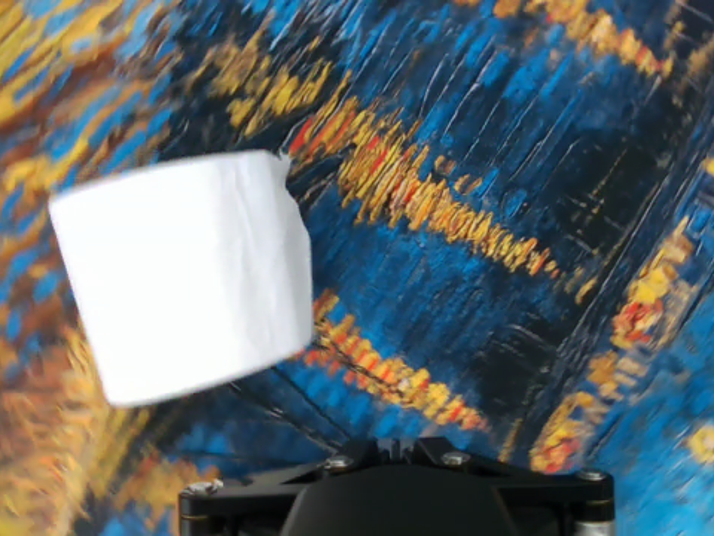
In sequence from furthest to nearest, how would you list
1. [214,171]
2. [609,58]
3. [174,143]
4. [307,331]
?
[174,143], [609,58], [307,331], [214,171]

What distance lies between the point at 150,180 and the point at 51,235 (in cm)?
15.1

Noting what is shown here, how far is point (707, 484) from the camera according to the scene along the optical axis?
1.393 ft

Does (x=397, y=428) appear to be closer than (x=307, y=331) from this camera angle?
No

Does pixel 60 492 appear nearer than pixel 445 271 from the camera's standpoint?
No

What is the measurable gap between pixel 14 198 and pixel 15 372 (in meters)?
0.11

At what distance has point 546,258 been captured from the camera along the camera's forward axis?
42.1 centimetres

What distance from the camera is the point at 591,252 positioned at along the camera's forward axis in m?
0.42

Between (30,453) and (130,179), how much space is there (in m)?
0.23

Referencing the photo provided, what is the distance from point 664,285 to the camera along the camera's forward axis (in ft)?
1.36

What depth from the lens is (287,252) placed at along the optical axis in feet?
1.21

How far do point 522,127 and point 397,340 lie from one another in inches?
6.15

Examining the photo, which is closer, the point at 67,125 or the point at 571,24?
the point at 571,24

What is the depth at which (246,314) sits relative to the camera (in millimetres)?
345

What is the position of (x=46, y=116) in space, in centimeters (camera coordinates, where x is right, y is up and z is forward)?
(-19.5, 9.5, 44.2)

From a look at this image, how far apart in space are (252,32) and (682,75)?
26.6 cm

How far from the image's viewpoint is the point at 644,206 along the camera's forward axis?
41.2cm

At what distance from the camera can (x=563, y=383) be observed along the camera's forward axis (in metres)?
0.43

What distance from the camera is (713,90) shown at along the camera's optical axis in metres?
0.40

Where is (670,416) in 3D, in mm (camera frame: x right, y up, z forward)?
(203, -96, 423)

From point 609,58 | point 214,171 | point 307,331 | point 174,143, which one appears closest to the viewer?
point 214,171

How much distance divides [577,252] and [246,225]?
0.21 meters

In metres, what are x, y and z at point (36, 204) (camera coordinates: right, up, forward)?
(-0.205, 0.040, 0.447)
